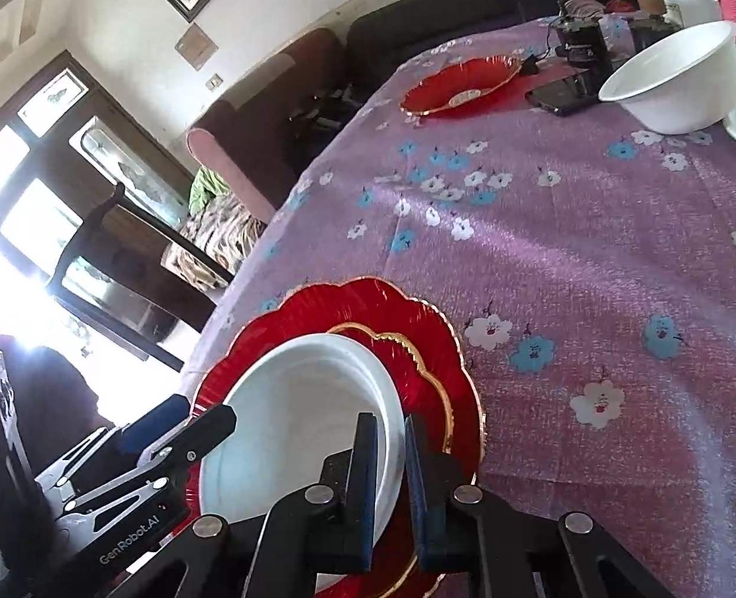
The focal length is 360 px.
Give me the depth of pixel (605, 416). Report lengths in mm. 129 mm.
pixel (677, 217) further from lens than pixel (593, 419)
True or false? True.
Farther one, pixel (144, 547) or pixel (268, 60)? Pixel (268, 60).
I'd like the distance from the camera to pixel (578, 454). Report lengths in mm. 127 mm.
